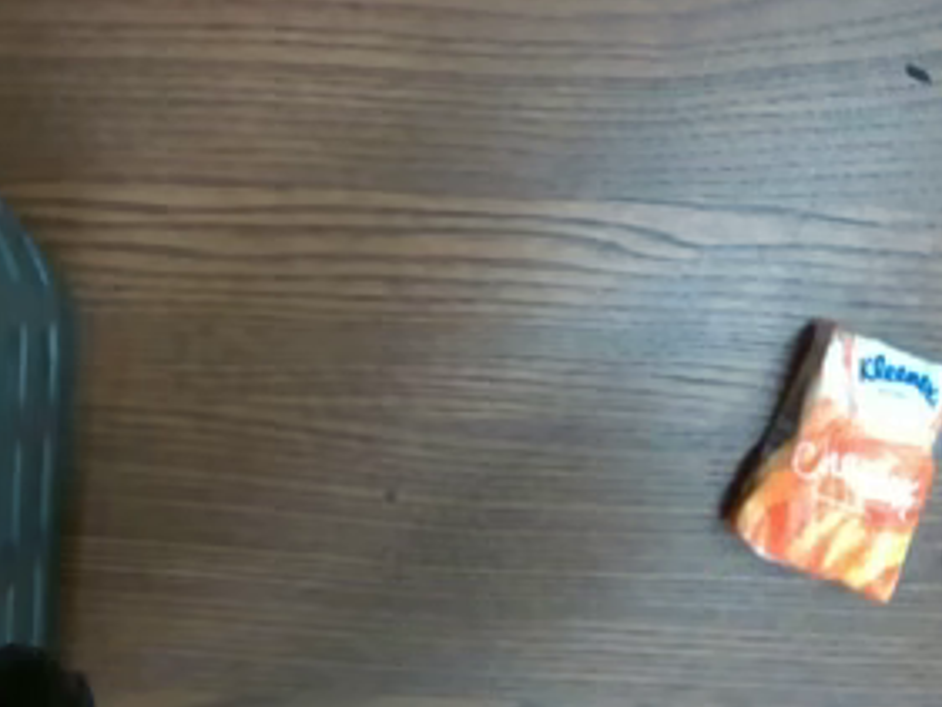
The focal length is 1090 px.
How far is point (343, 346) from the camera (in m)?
0.352
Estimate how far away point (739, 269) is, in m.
0.356
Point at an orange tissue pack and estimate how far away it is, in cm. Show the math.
Location: (839, 470)
Edge pixels: (803, 572), (889, 347)
Size in the image = sqrt((889 - 803)**2 + (572 - 347)**2) = 241 px
Physical size ~ 7.3 cm
Distance from the camera = focal length * physical size / size in the image = 1090 * 7.3 / 241 = 33.0 cm
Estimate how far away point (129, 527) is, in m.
0.350
